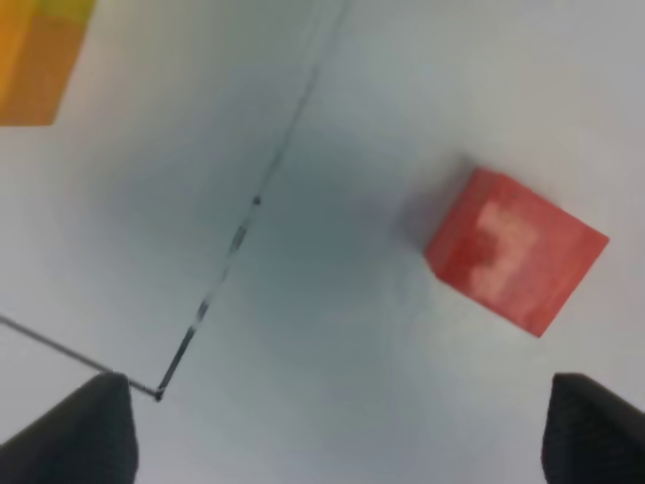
**If this image had been mistakenly mirrored left-to-right, on which side of the red block at (511,251) would the orange block at (41,30) appear, right or left?
1: left 2: right**
2

**If this photo were rotated 90 degrees counterclockwise, would the orange block at (41,30) end up nearer the top or bottom?
1: bottom 2: top**
1

**After a quarter turn clockwise of the image, which of the orange block at (41,30) or the red block at (511,251) lies closer to the right edge?
1: the orange block 2: the red block**
1

**Suppose the photo fades out column by column, beginning on the left. Is the red block at (511,251) gone before the middle of the picture?
1: no 2: yes**
1

